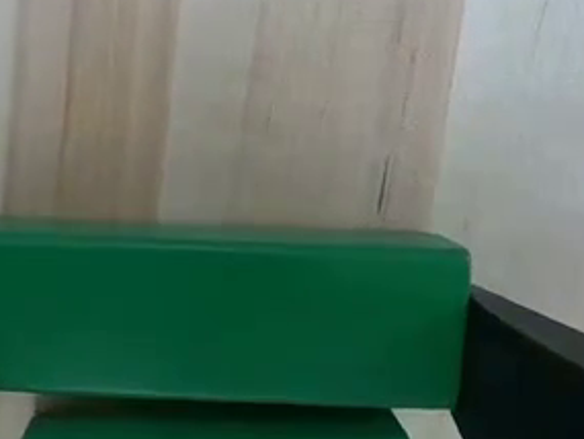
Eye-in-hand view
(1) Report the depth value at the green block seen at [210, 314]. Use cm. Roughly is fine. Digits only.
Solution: 8
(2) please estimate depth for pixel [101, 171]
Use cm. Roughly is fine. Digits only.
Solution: 8
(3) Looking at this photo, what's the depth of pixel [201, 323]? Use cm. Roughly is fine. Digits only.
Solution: 8
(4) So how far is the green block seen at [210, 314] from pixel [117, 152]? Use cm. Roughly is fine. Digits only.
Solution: 2
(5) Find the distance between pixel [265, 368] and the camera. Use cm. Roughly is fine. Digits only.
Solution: 8
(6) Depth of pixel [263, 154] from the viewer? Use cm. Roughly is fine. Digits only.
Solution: 9
